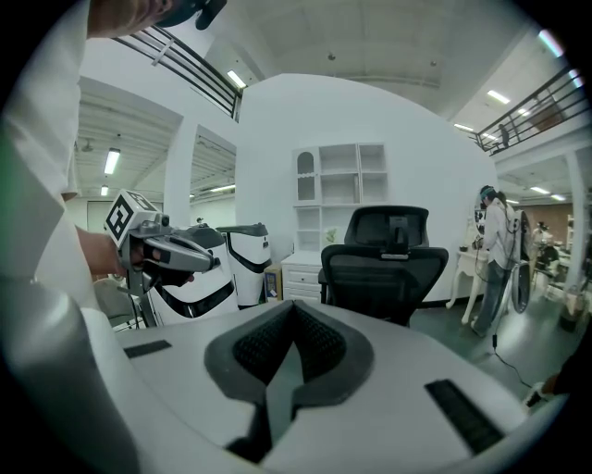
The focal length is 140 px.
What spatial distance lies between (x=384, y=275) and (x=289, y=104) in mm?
2338

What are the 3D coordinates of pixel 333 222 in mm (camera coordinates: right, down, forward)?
(410, -123, 1518)

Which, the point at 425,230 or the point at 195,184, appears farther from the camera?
the point at 195,184

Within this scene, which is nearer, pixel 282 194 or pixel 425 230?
pixel 425 230

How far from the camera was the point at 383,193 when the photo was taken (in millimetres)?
1351

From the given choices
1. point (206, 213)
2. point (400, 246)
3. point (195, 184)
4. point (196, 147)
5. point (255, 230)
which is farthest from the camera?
point (206, 213)

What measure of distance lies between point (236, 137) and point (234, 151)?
9.29 inches

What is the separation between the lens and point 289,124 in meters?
1.589

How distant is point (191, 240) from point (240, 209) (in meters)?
1.377

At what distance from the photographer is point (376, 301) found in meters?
0.562

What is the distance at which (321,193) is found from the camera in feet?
4.671

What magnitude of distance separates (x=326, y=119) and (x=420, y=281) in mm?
1867

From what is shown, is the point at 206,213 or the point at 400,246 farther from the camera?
the point at 206,213

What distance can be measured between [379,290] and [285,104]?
244.2 cm

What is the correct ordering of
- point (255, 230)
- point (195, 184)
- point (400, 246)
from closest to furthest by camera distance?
point (400, 246), point (255, 230), point (195, 184)

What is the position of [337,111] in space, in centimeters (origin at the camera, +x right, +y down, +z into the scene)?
(50.1, -150.7, 136.3)

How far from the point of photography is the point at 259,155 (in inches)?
70.99

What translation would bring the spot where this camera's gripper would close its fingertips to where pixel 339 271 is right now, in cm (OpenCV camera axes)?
(18.4, 10.5, 45.1)

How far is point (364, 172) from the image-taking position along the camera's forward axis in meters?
1.259

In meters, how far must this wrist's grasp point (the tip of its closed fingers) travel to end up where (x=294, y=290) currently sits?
1.158

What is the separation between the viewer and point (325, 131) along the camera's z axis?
1433 millimetres

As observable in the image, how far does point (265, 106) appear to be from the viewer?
1717 millimetres

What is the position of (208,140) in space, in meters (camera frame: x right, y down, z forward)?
(-1.283, -1.365, 1.616)

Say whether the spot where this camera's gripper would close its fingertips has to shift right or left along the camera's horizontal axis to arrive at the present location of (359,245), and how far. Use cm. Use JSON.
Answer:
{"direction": "right", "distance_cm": 24.1}

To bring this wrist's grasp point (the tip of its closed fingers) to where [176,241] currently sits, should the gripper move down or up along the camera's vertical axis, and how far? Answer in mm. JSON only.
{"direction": "up", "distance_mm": 40}

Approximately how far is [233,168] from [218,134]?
1964 mm

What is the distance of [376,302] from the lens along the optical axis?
562mm
